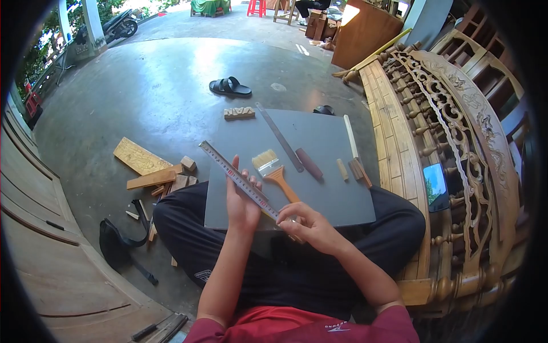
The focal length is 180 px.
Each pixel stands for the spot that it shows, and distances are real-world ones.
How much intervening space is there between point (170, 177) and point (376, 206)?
0.723 metres

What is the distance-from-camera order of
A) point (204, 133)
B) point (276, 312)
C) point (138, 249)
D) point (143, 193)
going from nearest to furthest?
point (276, 312) < point (138, 249) < point (143, 193) < point (204, 133)

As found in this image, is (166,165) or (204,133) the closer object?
(166,165)

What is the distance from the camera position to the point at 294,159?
0.487 meters

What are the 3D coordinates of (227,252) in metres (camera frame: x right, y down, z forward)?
(-0.090, 0.167, 0.335)

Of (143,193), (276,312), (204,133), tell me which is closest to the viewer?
(276,312)

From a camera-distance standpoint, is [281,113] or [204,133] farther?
[204,133]

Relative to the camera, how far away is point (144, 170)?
61.3 cm

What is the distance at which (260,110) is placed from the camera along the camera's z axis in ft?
1.855

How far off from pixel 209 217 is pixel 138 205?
42.7cm

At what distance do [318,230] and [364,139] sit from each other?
0.823 metres

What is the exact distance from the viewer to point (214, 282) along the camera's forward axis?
308 mm

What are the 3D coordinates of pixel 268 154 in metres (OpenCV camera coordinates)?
(-0.004, -0.049, 0.478)

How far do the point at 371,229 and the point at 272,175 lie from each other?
0.319 m

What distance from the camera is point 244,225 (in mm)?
350

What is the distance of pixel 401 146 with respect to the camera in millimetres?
537

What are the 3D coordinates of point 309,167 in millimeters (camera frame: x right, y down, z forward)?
(108, -13, 473)

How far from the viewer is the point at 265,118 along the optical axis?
55.2cm

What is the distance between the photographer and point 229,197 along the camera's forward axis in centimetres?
36.2

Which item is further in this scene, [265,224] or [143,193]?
[143,193]

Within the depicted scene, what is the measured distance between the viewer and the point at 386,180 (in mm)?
549

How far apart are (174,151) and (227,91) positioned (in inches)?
17.91

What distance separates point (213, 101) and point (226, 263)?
33.36 inches
